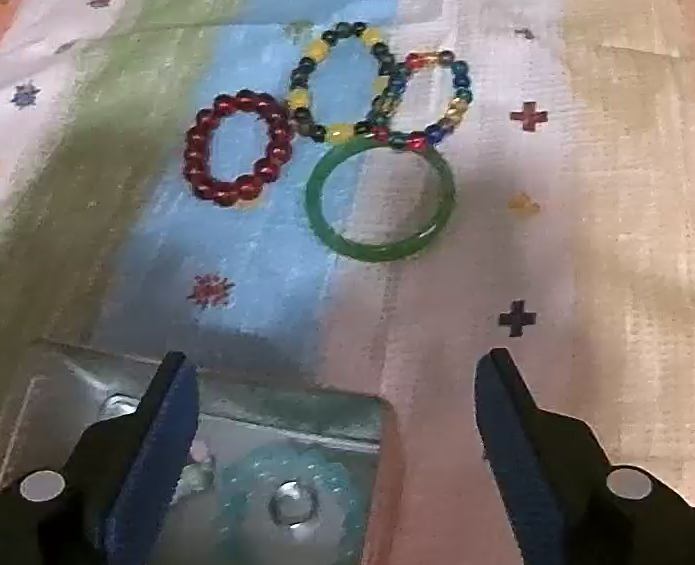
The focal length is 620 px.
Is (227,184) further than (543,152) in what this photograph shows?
Yes

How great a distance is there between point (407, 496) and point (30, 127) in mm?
327

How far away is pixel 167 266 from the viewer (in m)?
0.301

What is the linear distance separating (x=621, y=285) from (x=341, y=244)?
0.130 metres

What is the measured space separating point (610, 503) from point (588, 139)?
0.252 m

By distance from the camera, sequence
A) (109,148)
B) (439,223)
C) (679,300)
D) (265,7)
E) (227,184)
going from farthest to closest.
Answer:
(265,7)
(109,148)
(227,184)
(439,223)
(679,300)

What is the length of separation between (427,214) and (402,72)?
9.4cm

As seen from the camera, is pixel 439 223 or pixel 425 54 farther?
pixel 425 54

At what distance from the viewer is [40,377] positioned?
0.718 ft

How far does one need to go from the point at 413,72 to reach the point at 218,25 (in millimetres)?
144

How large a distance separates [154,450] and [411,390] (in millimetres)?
171

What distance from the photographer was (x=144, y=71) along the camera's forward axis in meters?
0.371

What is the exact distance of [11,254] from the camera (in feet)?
1.040

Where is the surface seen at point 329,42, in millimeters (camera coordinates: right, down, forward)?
(-11, -144, 351)

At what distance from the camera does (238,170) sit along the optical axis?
32.2cm

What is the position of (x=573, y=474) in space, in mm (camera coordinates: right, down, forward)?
(32, 28, 82)

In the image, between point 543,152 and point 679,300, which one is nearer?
point 679,300

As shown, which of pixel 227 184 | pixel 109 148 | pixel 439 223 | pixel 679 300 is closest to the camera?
pixel 679 300

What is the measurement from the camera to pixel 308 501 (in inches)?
9.36

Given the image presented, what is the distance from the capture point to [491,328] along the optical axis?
256 mm

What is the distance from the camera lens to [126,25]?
401mm

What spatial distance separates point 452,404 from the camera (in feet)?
0.808

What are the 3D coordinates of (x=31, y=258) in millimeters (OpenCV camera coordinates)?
(-177, -10, 313)
